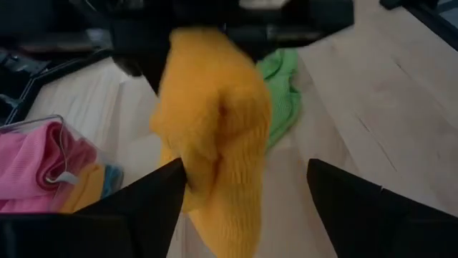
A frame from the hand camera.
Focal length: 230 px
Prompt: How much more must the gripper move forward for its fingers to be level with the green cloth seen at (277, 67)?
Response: The green cloth seen at (277, 67) lies ahead of the gripper tips, along the gripper axis, by 21.7 cm.

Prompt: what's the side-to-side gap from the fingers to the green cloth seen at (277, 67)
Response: Measured sideways from the fingers, the position of the green cloth seen at (277, 67) is 5.0 cm right.

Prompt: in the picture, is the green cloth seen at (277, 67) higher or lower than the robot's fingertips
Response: In the picture, the green cloth seen at (277, 67) appears higher than the robot's fingertips.

